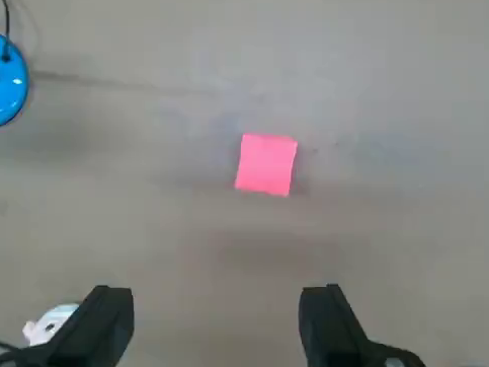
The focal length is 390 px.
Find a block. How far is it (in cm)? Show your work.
Pixel: (266, 165)
Endpoints: (262, 193), (271, 133)
Size in the image = sqrt((271 - 262)^2 + (193 - 133)^2) = 61 px
Actual size ≈ 6.5 cm
Distance from the camera = focal length * actual size / size in the image = 390 * 6.5 / 61 = 41.6 cm
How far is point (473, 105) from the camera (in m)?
0.522
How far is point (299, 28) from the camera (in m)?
0.525
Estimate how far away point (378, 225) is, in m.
0.546
